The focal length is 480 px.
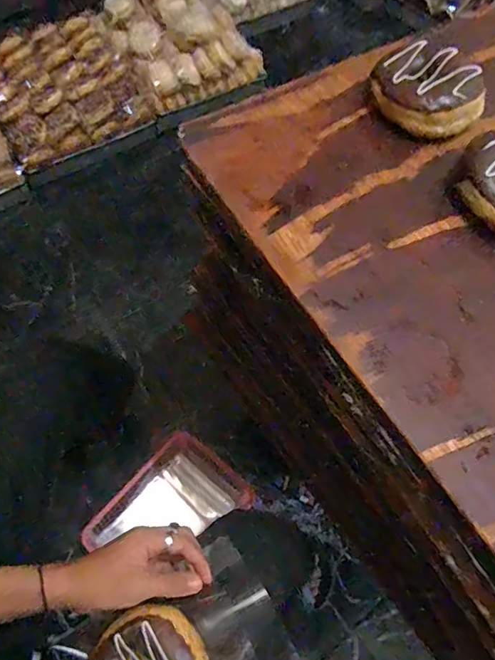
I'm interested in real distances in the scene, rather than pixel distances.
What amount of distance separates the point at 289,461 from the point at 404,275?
2.030 ft

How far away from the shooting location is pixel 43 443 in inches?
41.40

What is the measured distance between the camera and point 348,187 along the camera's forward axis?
0.452 m

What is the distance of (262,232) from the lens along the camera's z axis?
41.8cm

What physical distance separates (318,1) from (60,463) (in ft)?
6.453

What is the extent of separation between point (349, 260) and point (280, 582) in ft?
2.362

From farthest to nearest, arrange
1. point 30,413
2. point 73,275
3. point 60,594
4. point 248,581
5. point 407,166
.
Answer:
point 73,275 > point 30,413 > point 248,581 > point 407,166 > point 60,594

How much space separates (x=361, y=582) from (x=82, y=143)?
48.88 inches

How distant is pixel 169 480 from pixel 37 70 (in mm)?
1172

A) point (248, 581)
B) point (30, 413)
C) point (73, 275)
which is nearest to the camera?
point (248, 581)

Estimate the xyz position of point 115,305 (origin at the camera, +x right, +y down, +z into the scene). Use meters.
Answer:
(-0.324, -0.055, 1.164)

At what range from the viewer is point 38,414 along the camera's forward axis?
3.419 feet

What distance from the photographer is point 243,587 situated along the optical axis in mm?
886

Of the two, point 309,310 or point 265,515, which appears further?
point 265,515

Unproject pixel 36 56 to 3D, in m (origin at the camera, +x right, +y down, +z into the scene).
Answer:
(-0.581, -0.743, 1.360)

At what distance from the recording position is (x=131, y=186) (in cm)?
131.2

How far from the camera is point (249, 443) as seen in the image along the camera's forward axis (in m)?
0.955

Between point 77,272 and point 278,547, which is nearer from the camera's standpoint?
point 278,547

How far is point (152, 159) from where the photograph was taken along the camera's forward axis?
1.394 meters

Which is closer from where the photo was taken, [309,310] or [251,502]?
[309,310]

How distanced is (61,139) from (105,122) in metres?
0.126

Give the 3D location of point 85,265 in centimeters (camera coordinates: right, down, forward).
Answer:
(-40.7, -15.8, 119.9)

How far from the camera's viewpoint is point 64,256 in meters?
1.214
